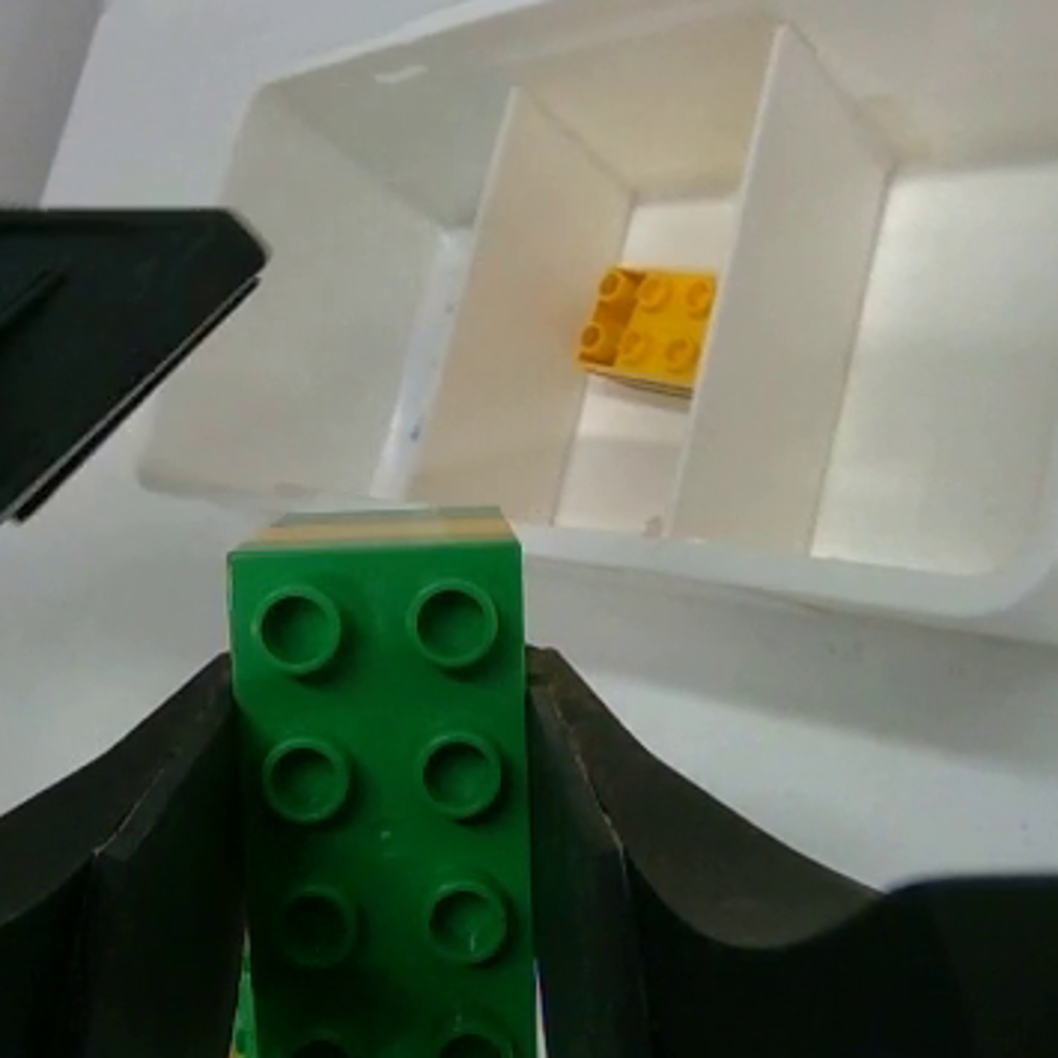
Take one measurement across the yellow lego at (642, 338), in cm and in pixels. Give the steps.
Physical size ≈ 3.2 cm
Endpoints: (632, 381), (659, 268)
Size in pixels = √((659 - 632)² + (381 - 268)²) = 116 px
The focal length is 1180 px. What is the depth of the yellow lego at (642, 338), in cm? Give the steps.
Distance = focal length × physical size / size in pixels = 1180 × 3.2 / 116 = 32.6 cm
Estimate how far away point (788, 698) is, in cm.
29.8
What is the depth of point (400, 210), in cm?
42.3
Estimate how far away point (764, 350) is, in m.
0.273
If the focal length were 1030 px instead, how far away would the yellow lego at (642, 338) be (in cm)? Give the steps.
Distance = focal length × physical size / size in pixels = 1030 × 3.2 / 116 = 28.4 cm
